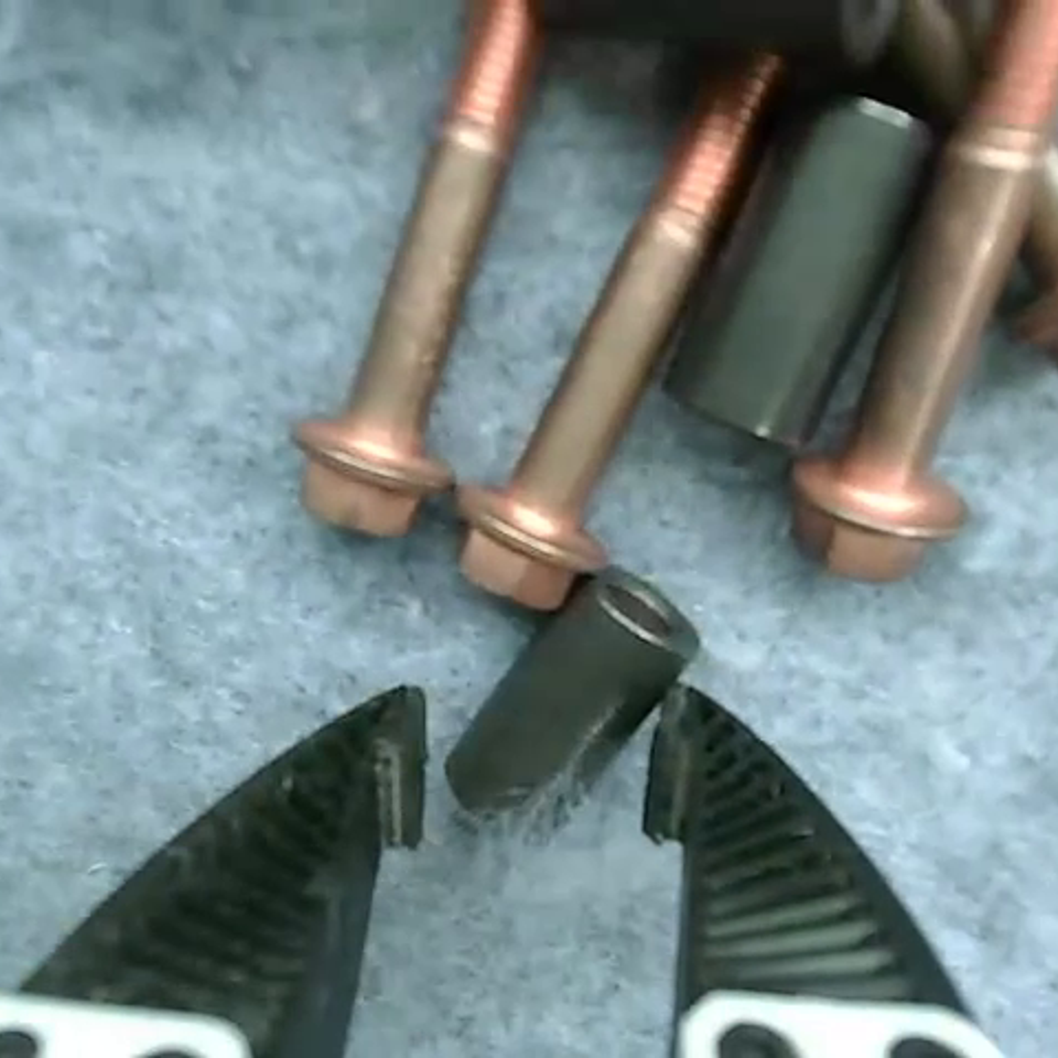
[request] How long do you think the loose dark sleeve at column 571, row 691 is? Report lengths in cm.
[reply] 3.5 cm, roughly.
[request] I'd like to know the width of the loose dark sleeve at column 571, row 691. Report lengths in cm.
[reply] My estimate is 1.6 cm.
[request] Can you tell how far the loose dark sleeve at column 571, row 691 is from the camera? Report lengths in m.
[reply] Roughly 0.113 m from the viewpoint.
